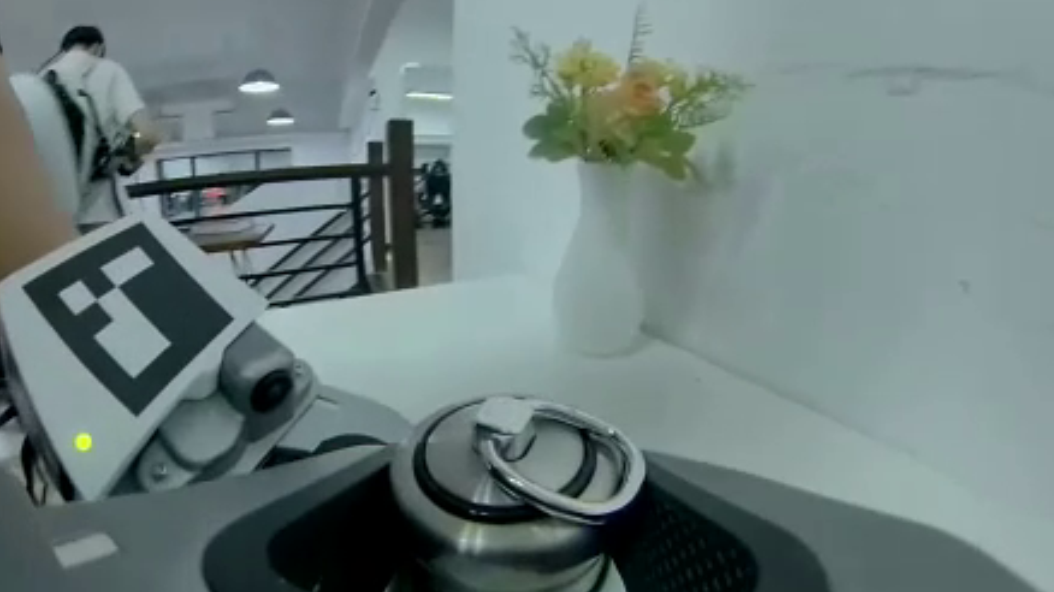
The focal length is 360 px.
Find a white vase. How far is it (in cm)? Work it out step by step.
Pixel: (597, 299)
Opposite edges: (597, 164), (597, 354)
Size in pixels = 354 − 164 = 190 px
Actual size ≈ 19.8 cm
Depth = focal length × actual size ÷ size in pixels = 360 × 19.8 ÷ 190 = 37.5 cm
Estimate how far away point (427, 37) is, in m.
3.467
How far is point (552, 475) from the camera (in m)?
0.071
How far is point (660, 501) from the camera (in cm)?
6.9
